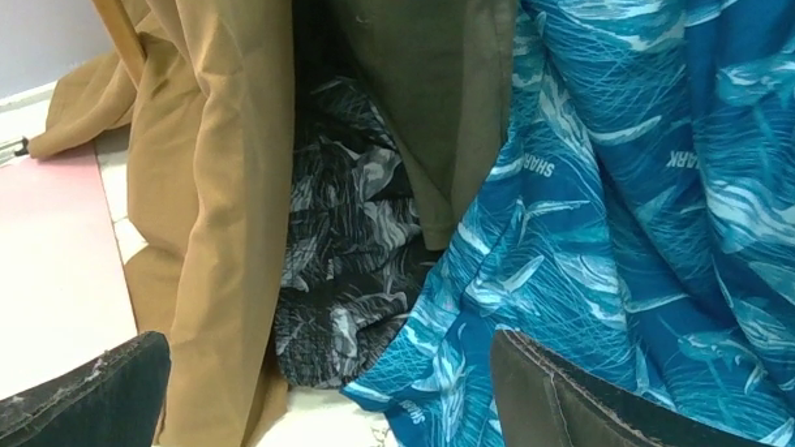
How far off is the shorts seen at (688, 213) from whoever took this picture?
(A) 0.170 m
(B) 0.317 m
(B) 0.317 m
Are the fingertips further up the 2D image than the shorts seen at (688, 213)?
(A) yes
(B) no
(B) no
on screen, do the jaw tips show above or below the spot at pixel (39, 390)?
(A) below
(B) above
(B) above
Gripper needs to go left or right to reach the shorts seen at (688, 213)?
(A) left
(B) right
(B) right
